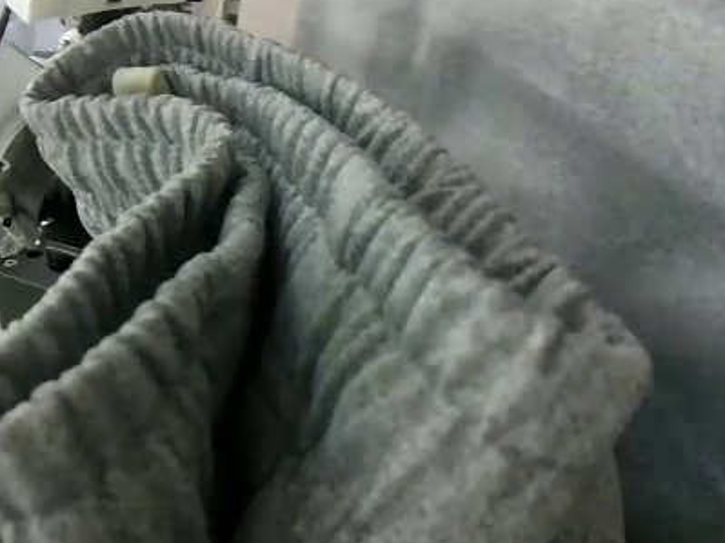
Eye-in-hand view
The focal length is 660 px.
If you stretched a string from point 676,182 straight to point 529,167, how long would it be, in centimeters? 4.9 centimeters
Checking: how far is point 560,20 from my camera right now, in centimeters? 13.9 centimeters
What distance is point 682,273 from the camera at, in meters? 0.104 meters
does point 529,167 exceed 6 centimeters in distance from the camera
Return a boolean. True
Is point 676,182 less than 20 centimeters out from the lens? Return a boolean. True
